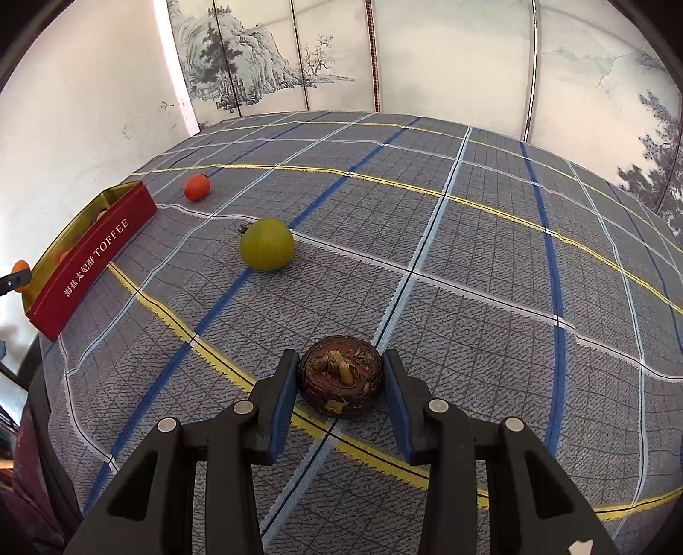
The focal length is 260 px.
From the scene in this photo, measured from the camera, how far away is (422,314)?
0.144 metres

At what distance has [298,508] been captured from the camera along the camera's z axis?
8.5 cm

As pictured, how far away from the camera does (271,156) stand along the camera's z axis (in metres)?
0.334

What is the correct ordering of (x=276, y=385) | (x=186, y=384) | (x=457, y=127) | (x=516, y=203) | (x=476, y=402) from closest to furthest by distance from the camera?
(x=276, y=385), (x=476, y=402), (x=186, y=384), (x=516, y=203), (x=457, y=127)

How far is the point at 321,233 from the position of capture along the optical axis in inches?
7.87

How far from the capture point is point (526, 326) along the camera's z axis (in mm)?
128

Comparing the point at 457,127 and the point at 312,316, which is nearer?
the point at 312,316

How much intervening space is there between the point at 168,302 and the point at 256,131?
45.6cm

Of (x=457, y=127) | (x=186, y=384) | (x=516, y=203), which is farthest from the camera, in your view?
(x=457, y=127)

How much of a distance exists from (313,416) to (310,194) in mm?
199

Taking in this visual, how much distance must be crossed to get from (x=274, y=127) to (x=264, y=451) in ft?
1.865

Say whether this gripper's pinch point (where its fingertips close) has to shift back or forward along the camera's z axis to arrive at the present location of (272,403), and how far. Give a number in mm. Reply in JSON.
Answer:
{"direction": "back", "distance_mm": 52}

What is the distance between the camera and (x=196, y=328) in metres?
0.152

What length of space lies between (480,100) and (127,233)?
88.5 cm

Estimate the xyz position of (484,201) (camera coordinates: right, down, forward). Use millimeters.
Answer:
(138, -84, 213)

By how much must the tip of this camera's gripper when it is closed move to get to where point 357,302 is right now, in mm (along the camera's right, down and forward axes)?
(9, -29, 25)

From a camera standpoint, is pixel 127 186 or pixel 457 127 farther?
pixel 457 127

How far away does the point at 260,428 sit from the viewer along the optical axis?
0.068m

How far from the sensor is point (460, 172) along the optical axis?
255 mm

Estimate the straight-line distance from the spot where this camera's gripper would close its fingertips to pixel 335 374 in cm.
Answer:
3.0

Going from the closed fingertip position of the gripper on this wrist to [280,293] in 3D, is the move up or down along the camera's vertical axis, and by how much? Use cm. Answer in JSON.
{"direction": "up", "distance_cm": 3.4}

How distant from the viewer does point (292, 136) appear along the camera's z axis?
39.2cm

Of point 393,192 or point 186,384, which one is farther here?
point 393,192

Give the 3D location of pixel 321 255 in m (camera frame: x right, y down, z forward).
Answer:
(-0.013, -0.024, 0.183)

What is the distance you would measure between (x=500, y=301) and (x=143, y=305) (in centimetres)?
26.3

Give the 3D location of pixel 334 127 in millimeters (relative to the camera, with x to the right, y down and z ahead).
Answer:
(-10, -292, 406)

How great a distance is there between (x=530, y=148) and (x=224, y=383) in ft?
1.814
